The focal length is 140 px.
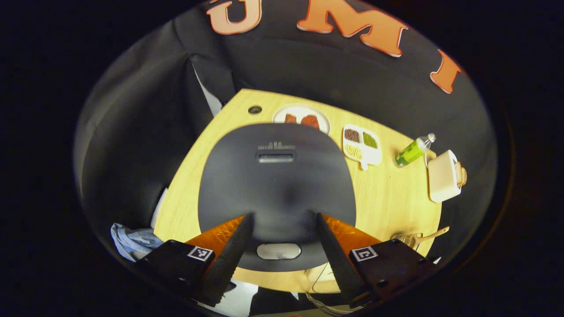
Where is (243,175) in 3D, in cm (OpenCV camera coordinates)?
(-5.2, 2.4, 17.7)

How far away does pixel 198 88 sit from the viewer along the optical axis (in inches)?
28.02

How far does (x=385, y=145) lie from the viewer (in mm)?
460

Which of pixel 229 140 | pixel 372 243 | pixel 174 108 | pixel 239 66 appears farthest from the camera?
pixel 174 108

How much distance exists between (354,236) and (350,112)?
606 millimetres

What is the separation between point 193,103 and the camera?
75.5 centimetres

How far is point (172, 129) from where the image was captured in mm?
659

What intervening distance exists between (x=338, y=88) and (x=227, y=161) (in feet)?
1.742

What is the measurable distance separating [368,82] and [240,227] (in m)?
0.600

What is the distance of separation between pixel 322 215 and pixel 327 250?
53mm

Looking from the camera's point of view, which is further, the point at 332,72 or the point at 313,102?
the point at 313,102

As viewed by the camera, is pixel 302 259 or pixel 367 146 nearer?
pixel 302 259

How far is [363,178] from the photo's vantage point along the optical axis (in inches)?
15.07

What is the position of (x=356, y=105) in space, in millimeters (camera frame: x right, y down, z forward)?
(324, -270, 520)

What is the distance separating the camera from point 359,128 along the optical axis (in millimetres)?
486

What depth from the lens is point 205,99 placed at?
857 millimetres

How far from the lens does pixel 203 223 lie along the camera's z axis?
0.467ft

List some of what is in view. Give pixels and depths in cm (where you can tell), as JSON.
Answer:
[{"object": "spoon handle", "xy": [434, 232]}, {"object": "dark rice cooker", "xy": [277, 185], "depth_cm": 17.3}]
